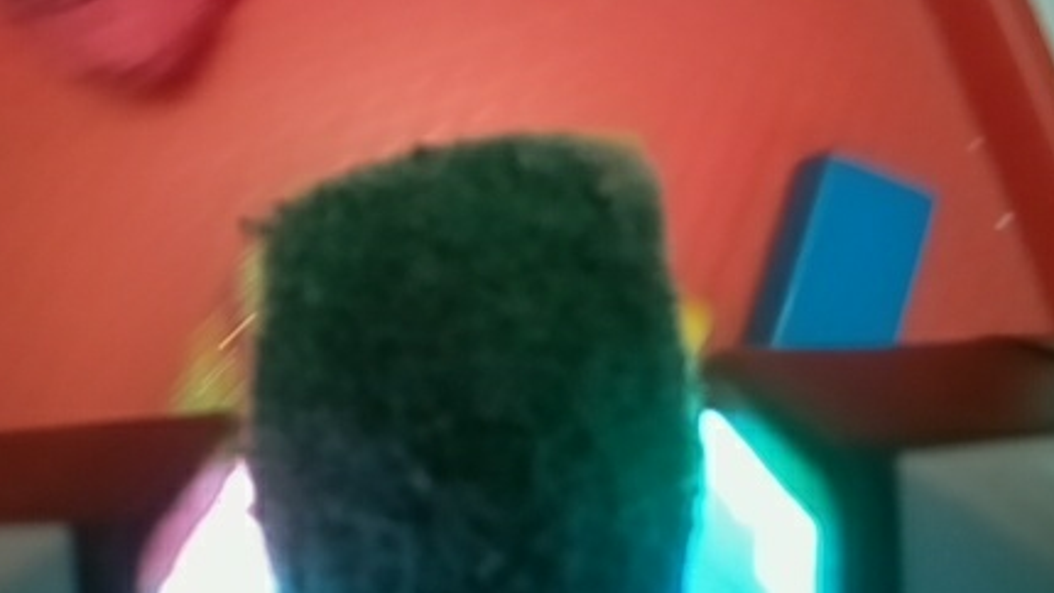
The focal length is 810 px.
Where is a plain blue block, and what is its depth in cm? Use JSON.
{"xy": [854, 224], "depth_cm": 18.2}
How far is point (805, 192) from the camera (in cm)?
18.7
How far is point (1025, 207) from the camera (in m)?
0.196
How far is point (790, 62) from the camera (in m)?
0.198
